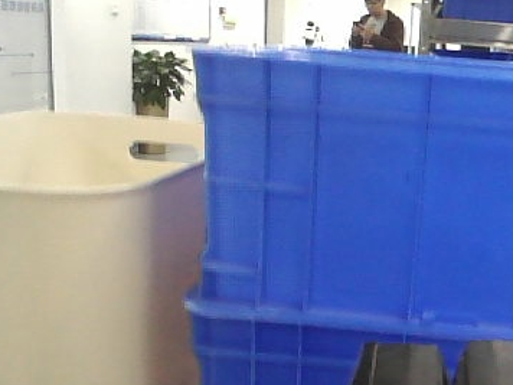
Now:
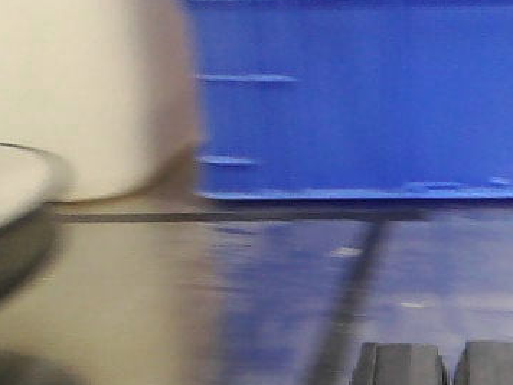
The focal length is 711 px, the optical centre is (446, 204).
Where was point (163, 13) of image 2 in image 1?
[178, 320]
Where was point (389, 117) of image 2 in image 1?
out of view
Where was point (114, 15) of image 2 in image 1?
[129, 345]
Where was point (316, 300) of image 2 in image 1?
out of view
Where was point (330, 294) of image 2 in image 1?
out of view
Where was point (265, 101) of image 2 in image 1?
out of view
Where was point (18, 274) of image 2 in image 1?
out of view
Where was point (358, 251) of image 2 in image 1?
out of view
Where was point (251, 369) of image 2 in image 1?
out of view
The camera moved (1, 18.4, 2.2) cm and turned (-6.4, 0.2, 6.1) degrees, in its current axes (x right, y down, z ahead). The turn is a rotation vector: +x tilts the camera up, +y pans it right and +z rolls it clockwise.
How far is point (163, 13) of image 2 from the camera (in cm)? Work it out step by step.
Same point in image 1: (178, 320)
Lens distortion: small
Corrected for the turn = (178, 320) rotated by (6.4, -0.2, -6.1) degrees = (188, 267)
Shift in y = 267 - 13 = 254 px
Pixels from centre = 267 - 204 = 63 px
Depth = (focal length * move down - pixels from centre * move ahead) / shift = (711 * 18.4 - 63 * 2.2) / 254 = (13082.4 - 138.6) / 254 = 12943.8 / 254 = 51.0 cm
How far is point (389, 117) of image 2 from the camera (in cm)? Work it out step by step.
Same point in image 1: out of view, so can't triangulate
Estimated depth ~ 46.1 cm
